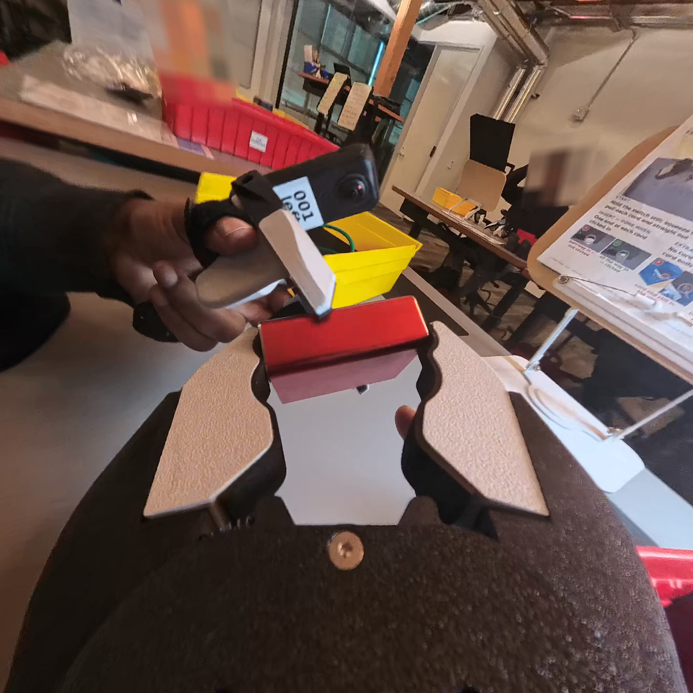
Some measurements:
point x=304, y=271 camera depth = 4.4 in
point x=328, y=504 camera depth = 8.4 in
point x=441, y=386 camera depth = 3.6 in
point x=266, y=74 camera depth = 192.6 in
